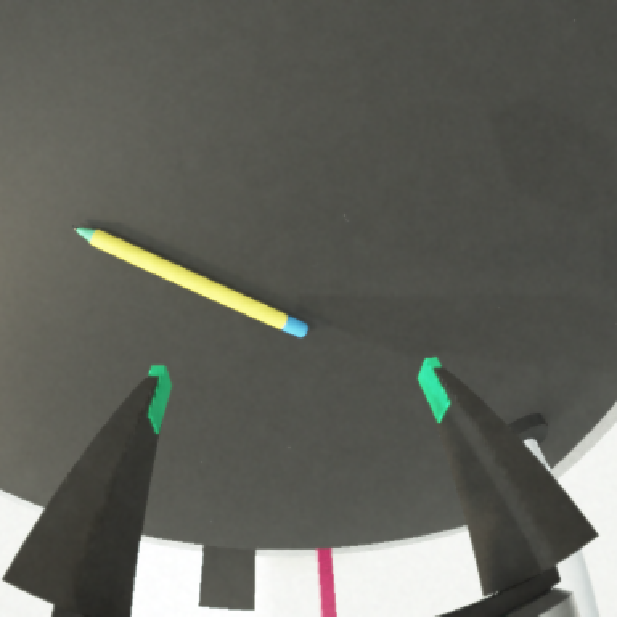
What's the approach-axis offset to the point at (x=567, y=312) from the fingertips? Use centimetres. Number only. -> 6.6
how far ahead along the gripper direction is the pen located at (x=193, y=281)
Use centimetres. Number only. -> 6.0
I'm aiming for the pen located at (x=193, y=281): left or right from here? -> left
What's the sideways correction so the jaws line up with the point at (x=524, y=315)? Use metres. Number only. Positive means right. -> 0.176
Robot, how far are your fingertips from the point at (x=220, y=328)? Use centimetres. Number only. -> 8.5
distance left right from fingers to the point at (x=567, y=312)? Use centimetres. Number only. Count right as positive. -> 23.3
